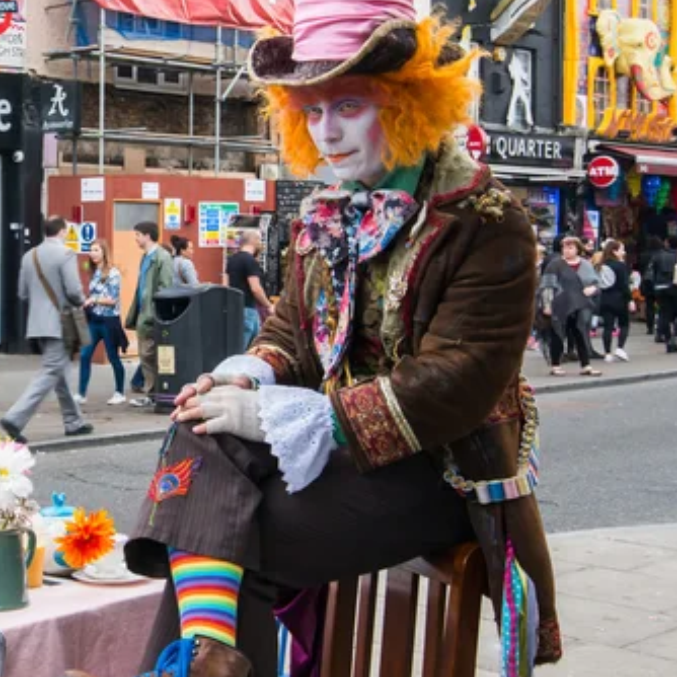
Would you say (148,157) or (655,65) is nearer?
(148,157)

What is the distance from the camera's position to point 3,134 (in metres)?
17.3

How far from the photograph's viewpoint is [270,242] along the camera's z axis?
59.1ft

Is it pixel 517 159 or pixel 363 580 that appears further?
pixel 517 159

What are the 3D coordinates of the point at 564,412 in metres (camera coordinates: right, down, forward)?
(2.27, 0.74, 13.65)

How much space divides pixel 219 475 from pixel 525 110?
24585 mm

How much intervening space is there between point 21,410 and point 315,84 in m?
8.14

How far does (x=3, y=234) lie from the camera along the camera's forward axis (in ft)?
58.0

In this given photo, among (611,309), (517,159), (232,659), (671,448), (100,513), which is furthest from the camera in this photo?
(517,159)

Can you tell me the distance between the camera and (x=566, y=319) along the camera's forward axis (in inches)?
667

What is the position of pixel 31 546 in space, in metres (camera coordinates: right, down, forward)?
(-0.72, 0.49, 3.16)

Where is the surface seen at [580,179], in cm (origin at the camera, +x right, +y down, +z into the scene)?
(476, -314, 2647)

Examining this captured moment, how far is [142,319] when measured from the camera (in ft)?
42.6

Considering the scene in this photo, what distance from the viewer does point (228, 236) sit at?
1907 cm

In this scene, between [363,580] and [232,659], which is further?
[363,580]

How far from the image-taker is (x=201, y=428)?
2558 mm

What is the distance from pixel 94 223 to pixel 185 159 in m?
2.59

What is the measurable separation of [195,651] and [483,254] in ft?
3.10

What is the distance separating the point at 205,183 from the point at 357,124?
16.4 metres

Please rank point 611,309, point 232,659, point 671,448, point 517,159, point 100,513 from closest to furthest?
1. point 232,659
2. point 100,513
3. point 671,448
4. point 611,309
5. point 517,159

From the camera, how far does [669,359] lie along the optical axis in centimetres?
1886

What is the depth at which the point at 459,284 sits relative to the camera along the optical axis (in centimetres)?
268

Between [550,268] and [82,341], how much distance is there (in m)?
7.04
